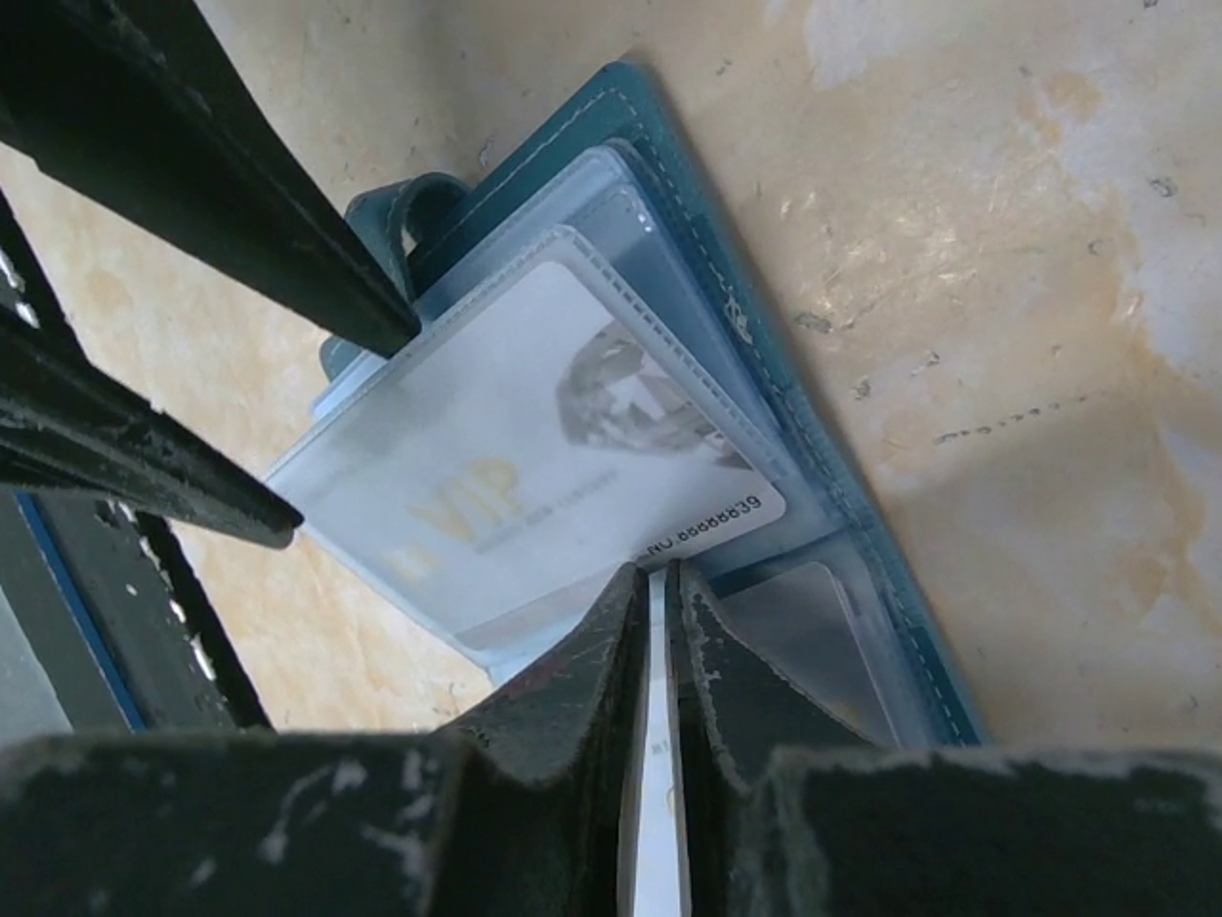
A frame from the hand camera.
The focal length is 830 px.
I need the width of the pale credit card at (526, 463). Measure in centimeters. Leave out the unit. 4.9
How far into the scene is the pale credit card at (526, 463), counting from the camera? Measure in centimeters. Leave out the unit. 13.4
